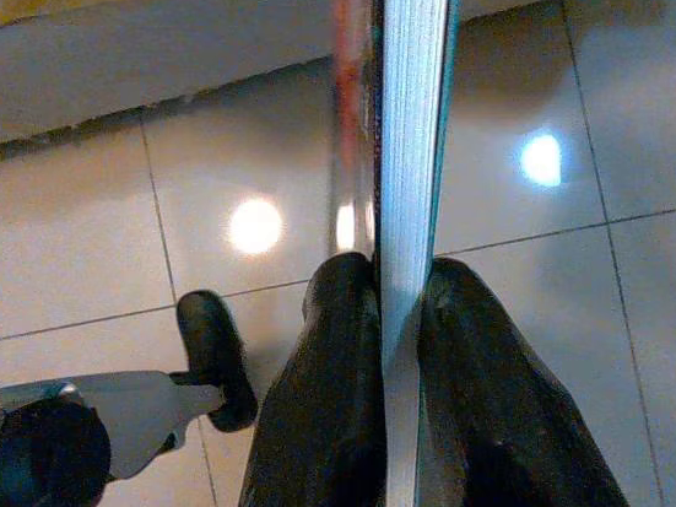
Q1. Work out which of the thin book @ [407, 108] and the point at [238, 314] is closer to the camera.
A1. the thin book @ [407, 108]

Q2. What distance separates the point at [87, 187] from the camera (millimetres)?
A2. about 688 millimetres

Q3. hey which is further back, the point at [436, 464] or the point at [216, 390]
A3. the point at [216, 390]

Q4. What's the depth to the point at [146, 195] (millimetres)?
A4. about 676 millimetres

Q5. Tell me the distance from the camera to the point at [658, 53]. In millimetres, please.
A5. about 565 millimetres

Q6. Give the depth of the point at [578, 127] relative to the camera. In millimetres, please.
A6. about 592 millimetres

